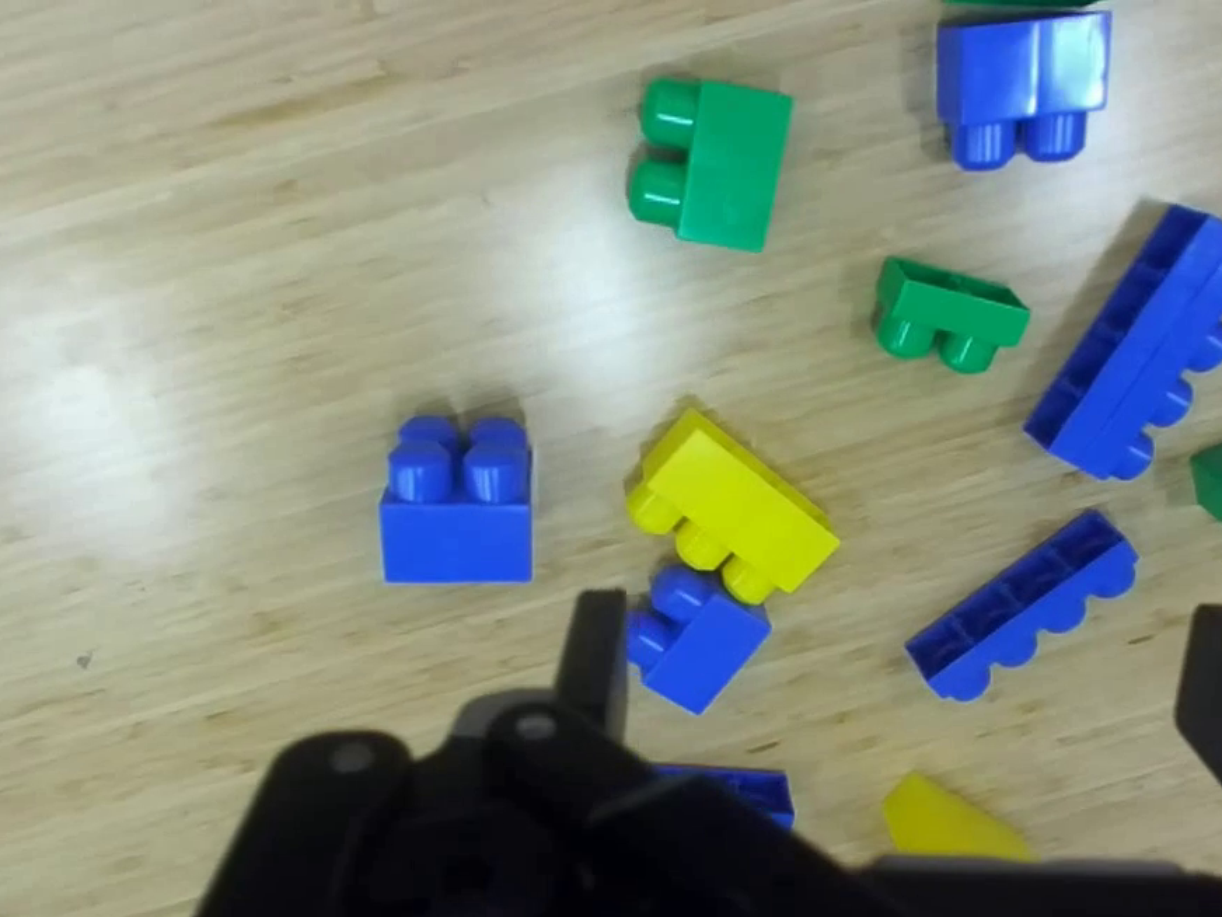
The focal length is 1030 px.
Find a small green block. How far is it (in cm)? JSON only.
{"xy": [952, 311], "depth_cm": 46.0}
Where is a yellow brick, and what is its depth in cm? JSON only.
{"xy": [735, 506], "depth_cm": 48.9}
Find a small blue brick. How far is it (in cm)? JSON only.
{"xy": [699, 647], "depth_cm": 52.1}
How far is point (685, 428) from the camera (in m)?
0.481
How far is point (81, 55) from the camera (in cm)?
40.2
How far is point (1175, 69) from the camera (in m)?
0.459
